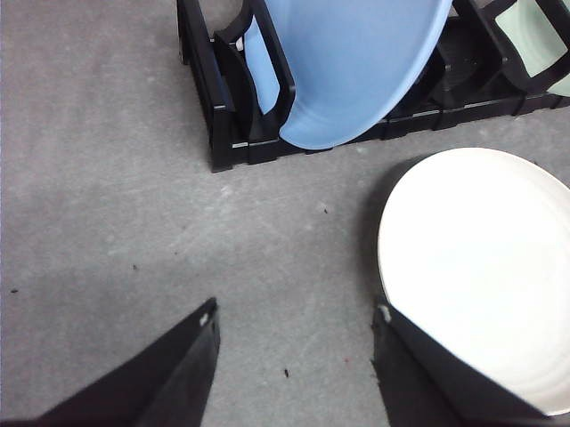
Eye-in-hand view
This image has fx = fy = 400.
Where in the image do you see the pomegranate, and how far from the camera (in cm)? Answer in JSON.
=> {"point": null, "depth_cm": null}
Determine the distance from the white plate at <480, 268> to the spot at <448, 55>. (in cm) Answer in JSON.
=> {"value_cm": 22}
